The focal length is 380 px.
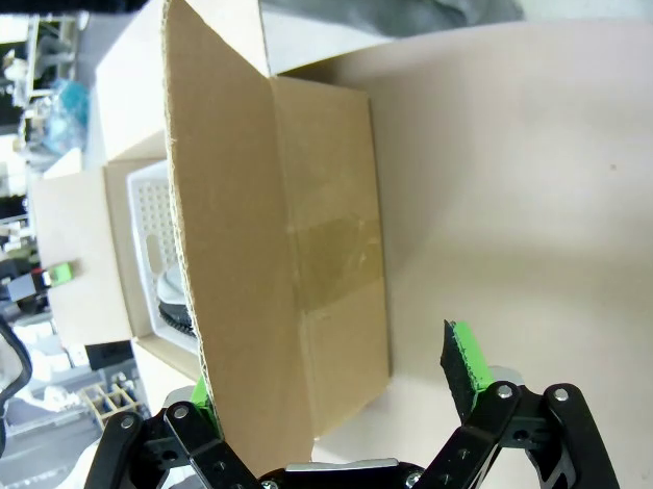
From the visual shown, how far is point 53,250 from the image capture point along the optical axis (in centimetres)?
43.2

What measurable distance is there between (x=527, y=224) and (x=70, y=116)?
4.164 metres

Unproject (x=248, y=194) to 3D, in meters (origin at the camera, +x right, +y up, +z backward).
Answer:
(-0.034, 0.022, -0.160)

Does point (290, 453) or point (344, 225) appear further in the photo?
point (344, 225)

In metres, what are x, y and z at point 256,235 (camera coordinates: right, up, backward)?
(-0.031, 0.004, -0.168)

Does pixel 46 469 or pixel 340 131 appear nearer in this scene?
pixel 340 131

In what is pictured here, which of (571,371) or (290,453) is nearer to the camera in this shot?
(290,453)

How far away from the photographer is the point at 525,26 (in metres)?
0.195

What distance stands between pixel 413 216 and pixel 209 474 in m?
0.239

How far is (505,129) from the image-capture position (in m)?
0.222

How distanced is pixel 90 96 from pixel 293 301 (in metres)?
4.208

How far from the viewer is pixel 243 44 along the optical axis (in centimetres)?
21.7

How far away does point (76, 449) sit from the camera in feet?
10.489

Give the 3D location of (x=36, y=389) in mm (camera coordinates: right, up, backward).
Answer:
(-1924, -954, -1866)

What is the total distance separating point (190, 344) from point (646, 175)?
0.478 meters

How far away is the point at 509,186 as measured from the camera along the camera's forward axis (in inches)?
8.98

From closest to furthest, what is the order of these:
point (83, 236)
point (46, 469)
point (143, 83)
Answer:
point (143, 83) → point (83, 236) → point (46, 469)

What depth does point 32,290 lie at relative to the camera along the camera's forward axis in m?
0.402

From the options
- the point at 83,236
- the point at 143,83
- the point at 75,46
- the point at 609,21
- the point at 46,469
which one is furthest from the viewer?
the point at 75,46

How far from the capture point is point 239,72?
156 millimetres

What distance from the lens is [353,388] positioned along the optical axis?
280 millimetres

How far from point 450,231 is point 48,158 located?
17.556ft

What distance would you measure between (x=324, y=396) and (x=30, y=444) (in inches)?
192.93
